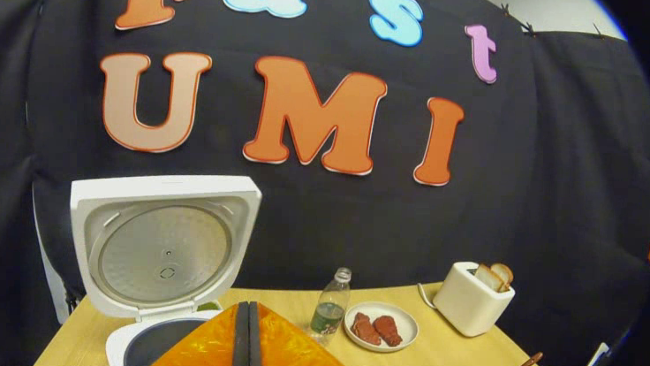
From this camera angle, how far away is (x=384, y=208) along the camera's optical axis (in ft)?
2.576

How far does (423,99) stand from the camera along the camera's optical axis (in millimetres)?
740

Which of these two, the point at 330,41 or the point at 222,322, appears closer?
the point at 222,322

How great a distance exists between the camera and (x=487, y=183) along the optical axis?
0.893 metres

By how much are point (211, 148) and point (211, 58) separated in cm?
24.3

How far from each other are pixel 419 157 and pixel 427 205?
0.558 feet

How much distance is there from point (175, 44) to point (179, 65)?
2.60 inches

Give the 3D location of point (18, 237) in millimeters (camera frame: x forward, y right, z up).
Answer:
(432, -865, -181)

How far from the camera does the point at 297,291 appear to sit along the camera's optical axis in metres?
0.731

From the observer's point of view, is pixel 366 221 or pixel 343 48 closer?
pixel 343 48

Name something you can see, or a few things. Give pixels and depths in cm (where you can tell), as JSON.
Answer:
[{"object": "white toaster", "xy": [473, 299], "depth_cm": 56.7}, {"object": "clear bottle", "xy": [329, 304]}, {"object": "plate", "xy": [382, 327], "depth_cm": 58.4}, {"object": "rice cooker", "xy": [159, 285]}]

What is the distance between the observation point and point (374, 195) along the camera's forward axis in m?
0.764

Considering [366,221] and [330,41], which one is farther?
[366,221]

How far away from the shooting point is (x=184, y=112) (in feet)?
1.864

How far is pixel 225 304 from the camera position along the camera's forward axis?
0.595 metres

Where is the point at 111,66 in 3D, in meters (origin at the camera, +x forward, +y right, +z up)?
(0.481, -0.486, 0.335)

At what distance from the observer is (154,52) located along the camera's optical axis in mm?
508

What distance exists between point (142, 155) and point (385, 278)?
0.819m
